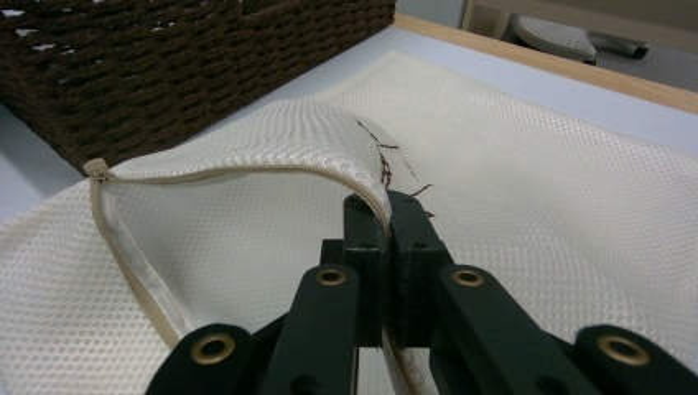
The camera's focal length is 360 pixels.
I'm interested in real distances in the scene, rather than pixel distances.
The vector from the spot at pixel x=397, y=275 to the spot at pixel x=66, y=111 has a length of 234 mm.
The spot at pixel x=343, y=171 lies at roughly 99 mm from the camera.
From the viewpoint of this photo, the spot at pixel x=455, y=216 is 217 mm away.
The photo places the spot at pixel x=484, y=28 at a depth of 1490 mm.
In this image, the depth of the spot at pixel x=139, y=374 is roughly 149 mm.
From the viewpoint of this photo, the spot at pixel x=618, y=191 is 236 mm away.
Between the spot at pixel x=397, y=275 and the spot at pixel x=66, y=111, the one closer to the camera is the spot at pixel x=397, y=275.
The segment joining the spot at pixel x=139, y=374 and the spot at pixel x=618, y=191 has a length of 292 mm.
